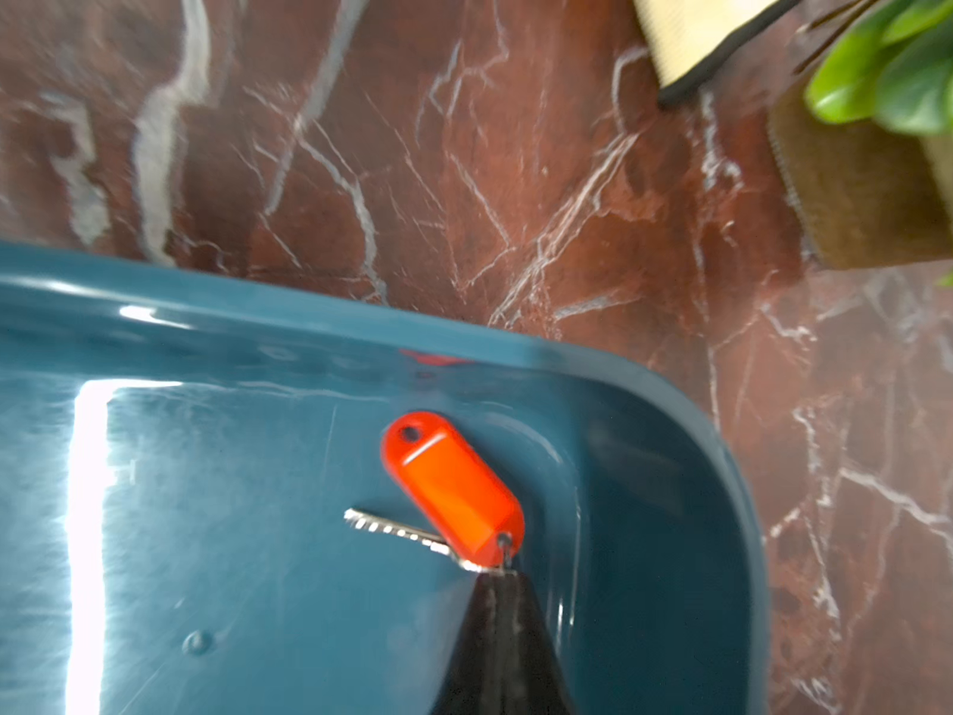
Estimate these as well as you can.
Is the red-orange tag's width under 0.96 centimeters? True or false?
False
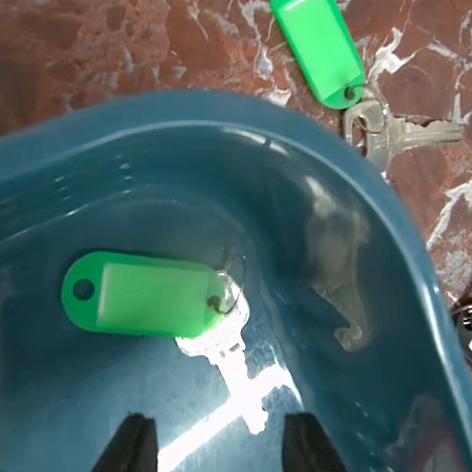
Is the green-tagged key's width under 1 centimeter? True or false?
False
